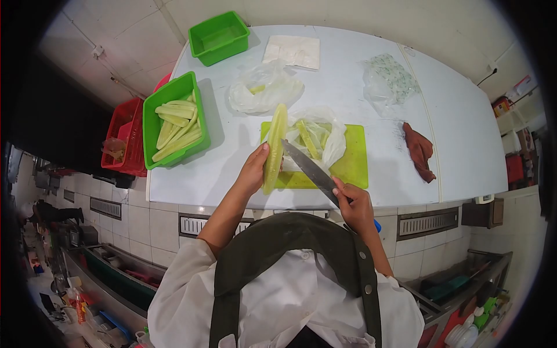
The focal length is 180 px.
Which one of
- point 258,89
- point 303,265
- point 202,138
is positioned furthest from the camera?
point 258,89

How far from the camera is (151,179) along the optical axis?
1.777 feet

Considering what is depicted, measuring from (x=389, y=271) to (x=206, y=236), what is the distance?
0.434 m

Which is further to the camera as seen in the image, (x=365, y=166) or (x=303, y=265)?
(x=365, y=166)

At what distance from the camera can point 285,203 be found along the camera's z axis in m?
0.511

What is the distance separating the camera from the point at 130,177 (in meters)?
1.471

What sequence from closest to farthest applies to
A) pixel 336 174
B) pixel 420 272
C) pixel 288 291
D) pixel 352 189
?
pixel 288 291, pixel 352 189, pixel 336 174, pixel 420 272

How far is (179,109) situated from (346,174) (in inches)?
23.51

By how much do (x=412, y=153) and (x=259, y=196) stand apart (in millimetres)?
543

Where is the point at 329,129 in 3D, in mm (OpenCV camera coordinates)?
(149, -142, 521)

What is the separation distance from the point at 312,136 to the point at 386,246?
55.52 inches

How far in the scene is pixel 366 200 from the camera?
0.312 metres

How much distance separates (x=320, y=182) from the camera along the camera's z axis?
36.7cm

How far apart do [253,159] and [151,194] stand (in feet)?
1.537

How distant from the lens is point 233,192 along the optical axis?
0.361 m

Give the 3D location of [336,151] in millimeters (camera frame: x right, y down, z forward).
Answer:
(153, -66, 474)

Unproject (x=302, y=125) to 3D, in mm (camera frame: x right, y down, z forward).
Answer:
(65, -149, 517)

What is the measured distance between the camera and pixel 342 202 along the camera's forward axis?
1.121 ft

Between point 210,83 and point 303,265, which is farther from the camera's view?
point 210,83

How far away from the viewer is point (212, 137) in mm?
541

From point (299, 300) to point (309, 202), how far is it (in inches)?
14.18

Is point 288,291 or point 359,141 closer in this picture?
point 288,291

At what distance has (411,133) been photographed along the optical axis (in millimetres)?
488
